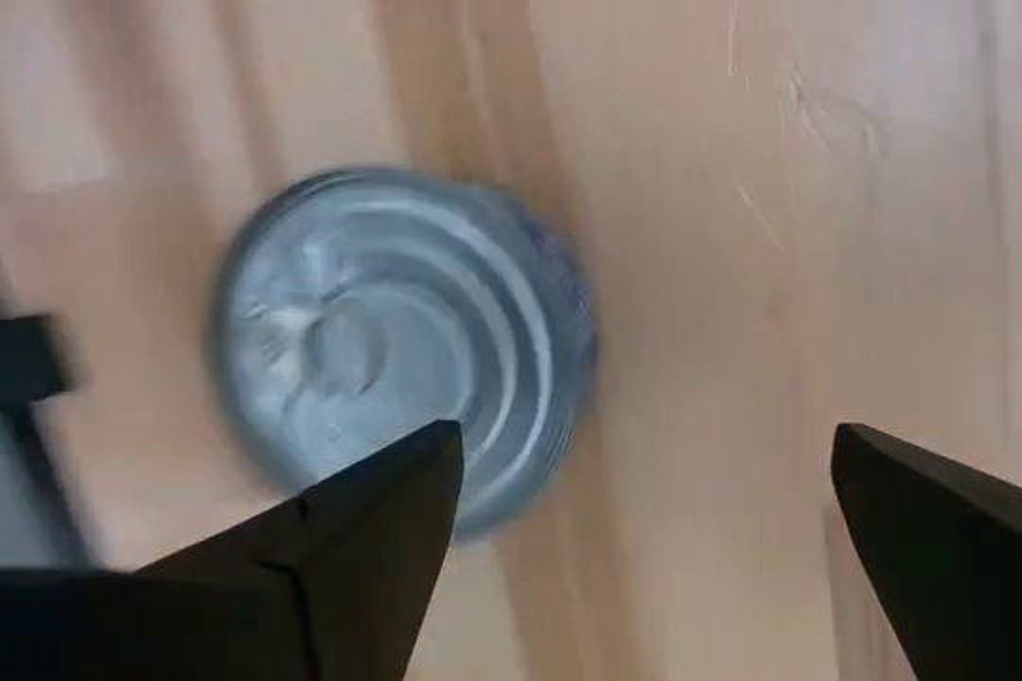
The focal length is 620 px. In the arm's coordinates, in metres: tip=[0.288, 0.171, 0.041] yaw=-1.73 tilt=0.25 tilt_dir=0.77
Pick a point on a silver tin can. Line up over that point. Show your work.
Silver tin can: at (404, 320)
Where the gripper would land: (673, 374)
Gap right in the picture ~ -0.056 m
Gap up in the picture ~ 0.017 m
Picture right, in the arm's axes = (cos(yaw), sin(yaw)) = (cos(-1.73), sin(-1.73)) = (-0.159, -0.987)
Picture up, in the arm's axes = (-sin(yaw), cos(yaw)) = (0.987, -0.159)
Move = gap right * picture right + gap up * picture up = -0.056 * (-0.159, -0.987) + 0.017 * (0.987, -0.159) = (0.026, 0.053) m
Goal = tip + move = (0.288, 0.171) + (0.026, 0.053) = (0.314, 0.224) m
Length of the move = sqrt(0.026**2 + 0.053**2) = 0.059 m
Lined up before the move (within 0.02 m)? 0.059 >= 0.02, so no
